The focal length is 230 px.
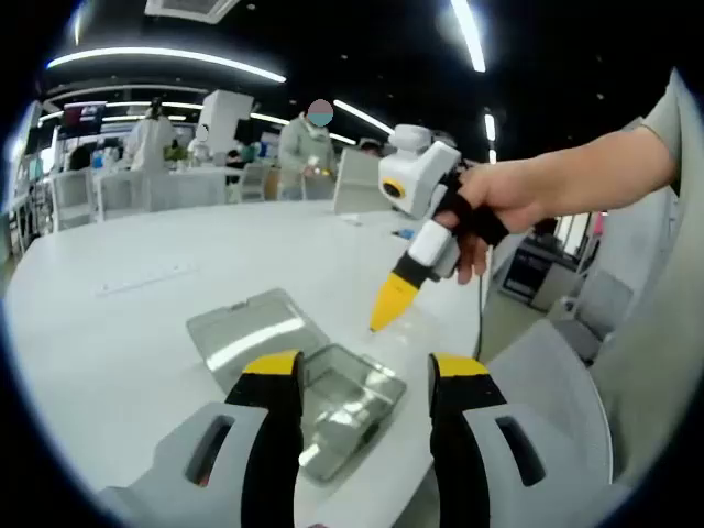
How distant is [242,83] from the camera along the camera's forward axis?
3.301 meters

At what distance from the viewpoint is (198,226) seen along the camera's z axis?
0.695 m

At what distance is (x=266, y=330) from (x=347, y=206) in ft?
3.609

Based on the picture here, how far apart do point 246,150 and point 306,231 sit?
9.711 ft

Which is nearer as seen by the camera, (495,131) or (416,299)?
(416,299)

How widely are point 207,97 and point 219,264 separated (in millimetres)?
4969

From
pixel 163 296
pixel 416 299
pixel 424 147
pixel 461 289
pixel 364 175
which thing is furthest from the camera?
pixel 364 175

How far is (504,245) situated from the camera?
1087 millimetres

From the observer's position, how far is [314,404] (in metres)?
0.244

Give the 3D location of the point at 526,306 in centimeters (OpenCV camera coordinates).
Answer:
(223.7, 70.3, 253.4)

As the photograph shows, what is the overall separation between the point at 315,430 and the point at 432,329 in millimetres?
325

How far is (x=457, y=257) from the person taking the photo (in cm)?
19.1

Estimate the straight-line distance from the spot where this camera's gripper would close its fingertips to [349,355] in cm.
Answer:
18.5

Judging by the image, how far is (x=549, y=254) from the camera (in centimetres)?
234.7

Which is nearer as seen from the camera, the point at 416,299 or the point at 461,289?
the point at 416,299

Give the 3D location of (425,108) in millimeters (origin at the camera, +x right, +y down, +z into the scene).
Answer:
(1267, -2893, 3860)

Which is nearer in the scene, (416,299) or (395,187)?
(395,187)

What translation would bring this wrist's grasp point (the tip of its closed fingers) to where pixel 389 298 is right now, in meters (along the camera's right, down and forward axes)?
(0.025, -0.016, 0.056)

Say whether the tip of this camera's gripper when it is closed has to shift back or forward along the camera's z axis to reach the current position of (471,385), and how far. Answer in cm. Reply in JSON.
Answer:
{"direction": "back", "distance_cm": 5.1}

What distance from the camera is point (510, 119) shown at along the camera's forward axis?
2.963 metres

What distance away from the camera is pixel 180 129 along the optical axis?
3175mm

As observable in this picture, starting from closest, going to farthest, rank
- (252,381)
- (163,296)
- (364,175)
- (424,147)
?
(252,381), (424,147), (163,296), (364,175)

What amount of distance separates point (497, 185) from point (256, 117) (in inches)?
211.55

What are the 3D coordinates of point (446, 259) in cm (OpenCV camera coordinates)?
(7.1, 0.4, 18.7)

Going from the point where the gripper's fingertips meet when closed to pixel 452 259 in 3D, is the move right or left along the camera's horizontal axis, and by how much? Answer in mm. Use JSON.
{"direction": "right", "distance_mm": 81}

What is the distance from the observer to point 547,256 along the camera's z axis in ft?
7.783

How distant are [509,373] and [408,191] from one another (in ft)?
0.956
